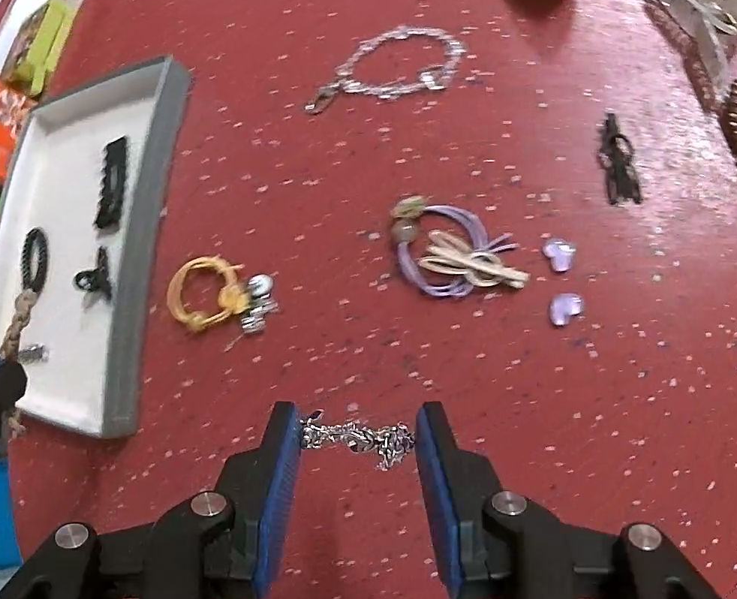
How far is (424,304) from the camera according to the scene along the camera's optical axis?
0.252 m

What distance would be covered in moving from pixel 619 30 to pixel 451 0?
4.82 inches

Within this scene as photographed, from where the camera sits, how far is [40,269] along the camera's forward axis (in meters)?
0.338

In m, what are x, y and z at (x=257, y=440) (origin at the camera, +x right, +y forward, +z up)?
(-0.067, 0.266, -0.086)

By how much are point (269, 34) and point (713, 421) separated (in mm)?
405

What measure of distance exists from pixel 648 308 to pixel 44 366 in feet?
1.483

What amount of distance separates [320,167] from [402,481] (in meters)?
0.195

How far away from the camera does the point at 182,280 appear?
28.9cm

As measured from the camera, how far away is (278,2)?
0.324 metres

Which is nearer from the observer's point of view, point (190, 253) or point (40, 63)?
point (190, 253)

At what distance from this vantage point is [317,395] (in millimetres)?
260

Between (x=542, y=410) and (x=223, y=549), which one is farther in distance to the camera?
(x=542, y=410)

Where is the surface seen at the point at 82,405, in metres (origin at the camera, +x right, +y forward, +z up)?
(-0.228, 0.310, -0.085)

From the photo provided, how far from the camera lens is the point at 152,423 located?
0.290 meters

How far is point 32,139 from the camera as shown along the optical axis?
1.207ft

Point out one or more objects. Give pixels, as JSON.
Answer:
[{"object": "longer silver chain", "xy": [395, 67]}, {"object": "lilac elastic band", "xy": [407, 263]}]

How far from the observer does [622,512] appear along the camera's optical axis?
0.203m
